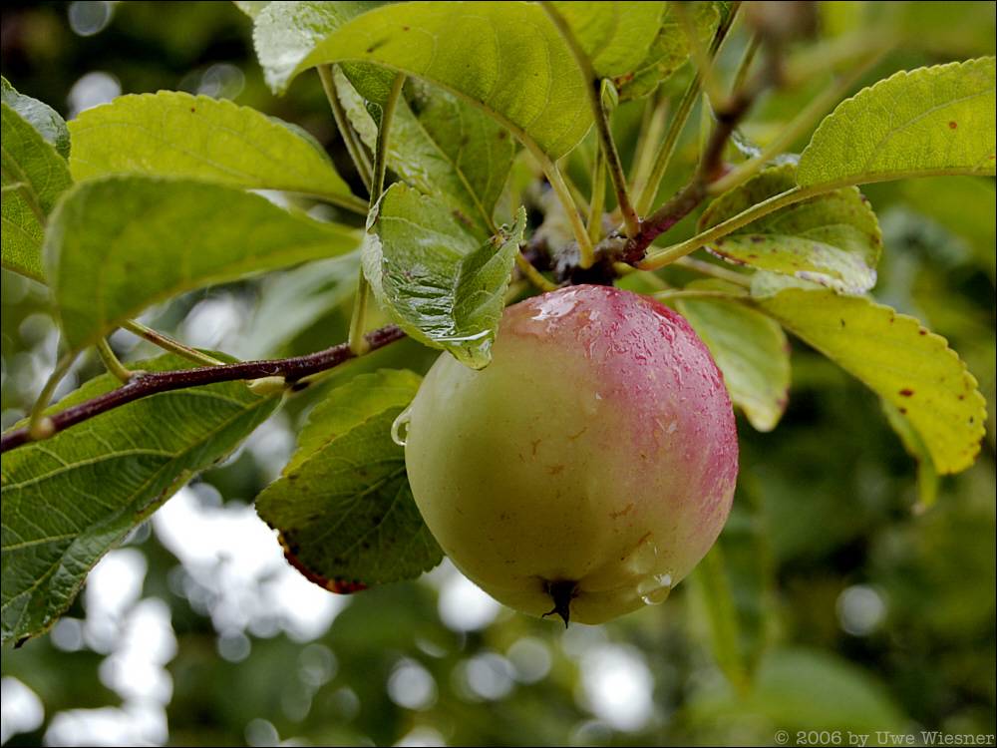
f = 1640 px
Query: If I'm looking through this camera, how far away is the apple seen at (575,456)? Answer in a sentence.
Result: Seen from the camera, the apple seen at (575,456) lies at a depth of 30.0 centimeters.
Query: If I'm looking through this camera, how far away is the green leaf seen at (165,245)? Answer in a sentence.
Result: Seen from the camera, the green leaf seen at (165,245) lies at a depth of 26.3 centimeters.
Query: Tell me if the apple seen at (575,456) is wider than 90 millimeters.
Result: No
